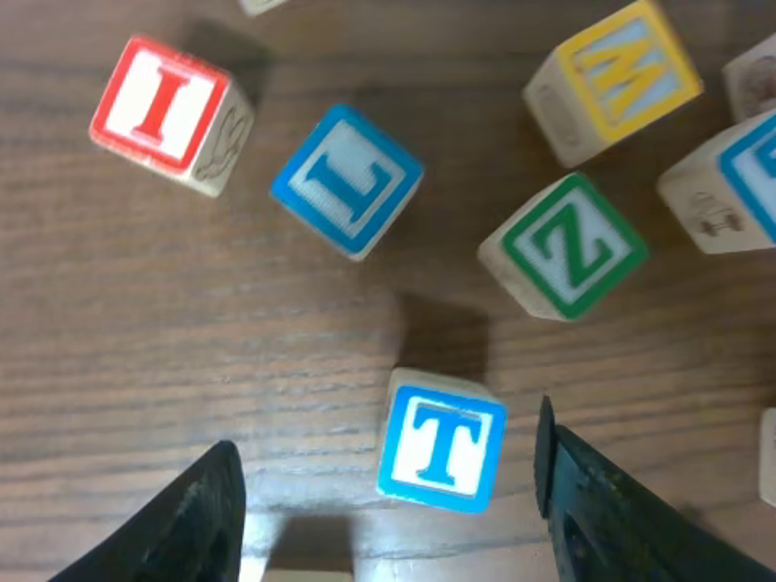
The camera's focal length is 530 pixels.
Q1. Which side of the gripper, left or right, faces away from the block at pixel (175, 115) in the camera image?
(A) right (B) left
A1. A

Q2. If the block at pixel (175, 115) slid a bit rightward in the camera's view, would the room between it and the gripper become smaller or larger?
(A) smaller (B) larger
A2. A

